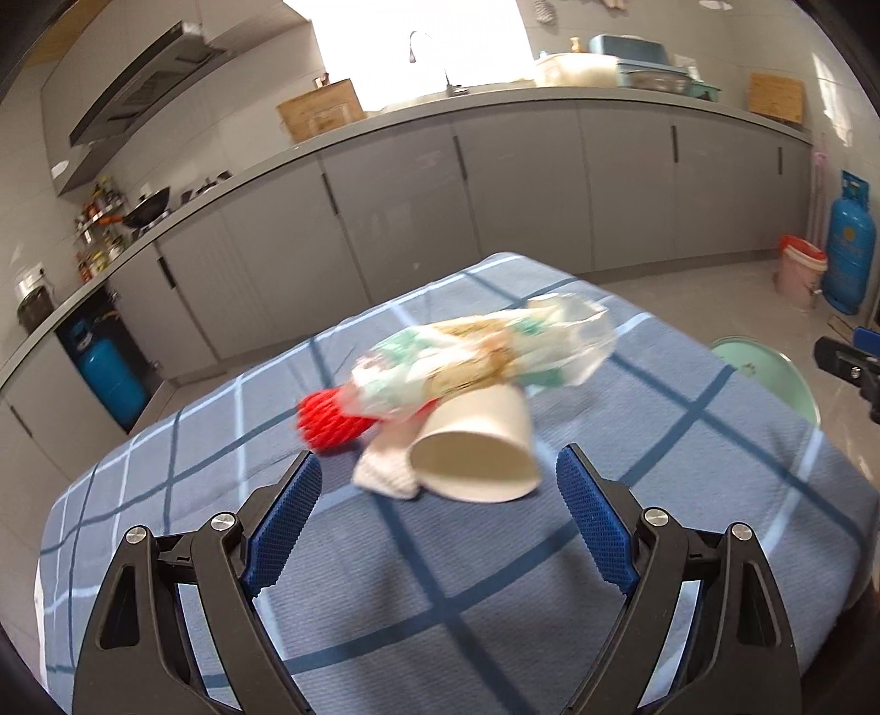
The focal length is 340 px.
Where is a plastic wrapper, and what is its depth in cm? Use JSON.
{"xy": [554, 341], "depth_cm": 17.4}
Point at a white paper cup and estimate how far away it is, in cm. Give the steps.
Location: (472, 450)
Endpoints: (409, 458), (532, 437)
Apparent span = sqrt((532 - 409)**2 + (458 - 437)**2) = 125 px
Real span ~ 6.6 cm
Distance = focal length * real span / apparent span = 340 * 6.6 / 125 = 18.0 cm
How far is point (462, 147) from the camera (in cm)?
90.2
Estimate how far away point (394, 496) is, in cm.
20.4
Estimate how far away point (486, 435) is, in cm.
15.7
